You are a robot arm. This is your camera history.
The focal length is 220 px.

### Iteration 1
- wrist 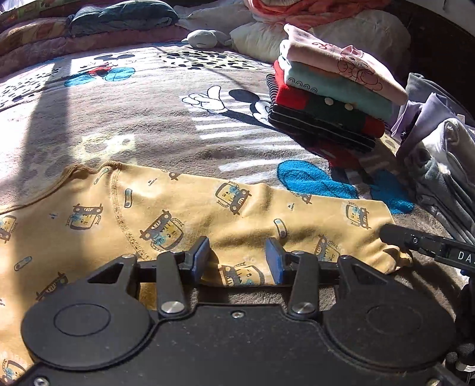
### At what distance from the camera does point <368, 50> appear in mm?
460 mm

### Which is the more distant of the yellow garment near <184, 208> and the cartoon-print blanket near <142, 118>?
The cartoon-print blanket

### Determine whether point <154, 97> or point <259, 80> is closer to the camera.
Point <154, 97>

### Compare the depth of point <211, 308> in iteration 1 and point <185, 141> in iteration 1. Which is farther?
Point <185, 141> in iteration 1

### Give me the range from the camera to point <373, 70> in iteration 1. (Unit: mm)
235 mm


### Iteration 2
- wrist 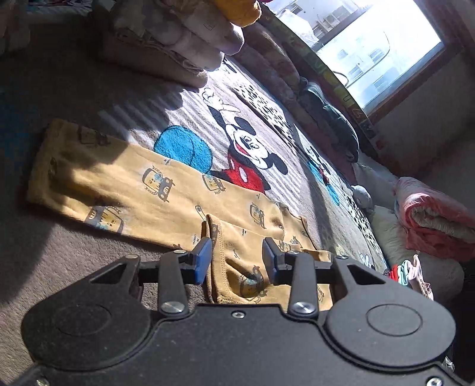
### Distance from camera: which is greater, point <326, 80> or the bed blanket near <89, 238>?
Point <326, 80>

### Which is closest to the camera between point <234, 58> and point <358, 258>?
Point <358, 258>

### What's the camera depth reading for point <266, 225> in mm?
279 mm

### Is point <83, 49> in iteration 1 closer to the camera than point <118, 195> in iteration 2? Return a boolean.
False

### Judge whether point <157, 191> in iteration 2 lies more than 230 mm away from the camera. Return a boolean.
False

